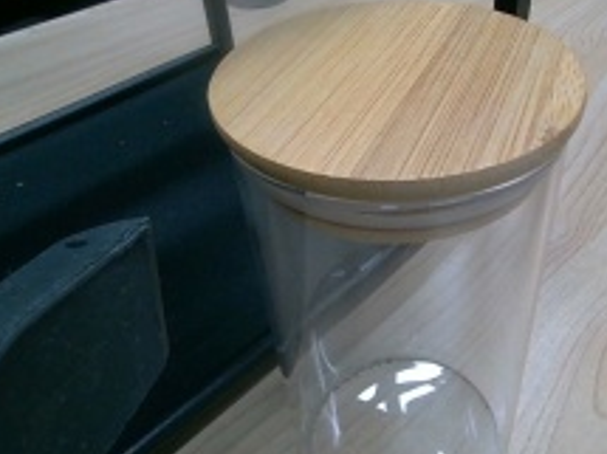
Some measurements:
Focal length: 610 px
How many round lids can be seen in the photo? There is one round lid in the photo.
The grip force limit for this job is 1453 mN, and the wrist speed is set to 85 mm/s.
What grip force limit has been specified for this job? 1453 mN.
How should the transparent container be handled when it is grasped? Gently and steadily, without squeezing hard.
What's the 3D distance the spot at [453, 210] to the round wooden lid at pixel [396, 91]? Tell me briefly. About 2.6 centimeters.
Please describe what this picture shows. The picture shows a clear cylindrical jar with a round wooden lid on a light wood-grain surface, beside a dark object and with a dark gripper part at the left.
